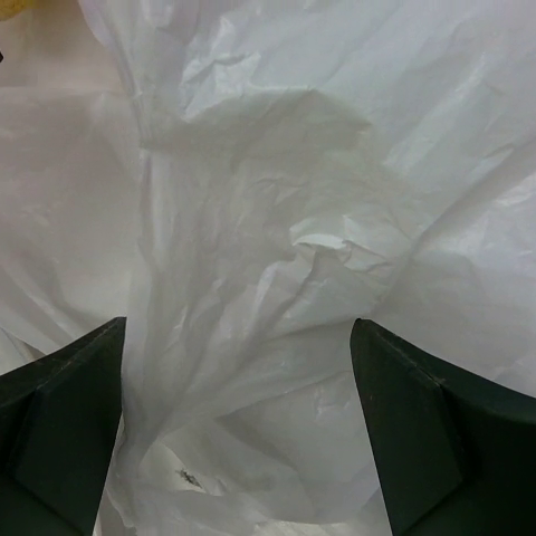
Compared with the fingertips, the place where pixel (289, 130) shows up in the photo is higher.
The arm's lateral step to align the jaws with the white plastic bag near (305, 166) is 2.5 centimeters to the right.
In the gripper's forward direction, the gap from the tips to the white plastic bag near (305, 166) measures 6.0 centimeters.
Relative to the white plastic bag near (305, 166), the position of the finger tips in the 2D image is lower.
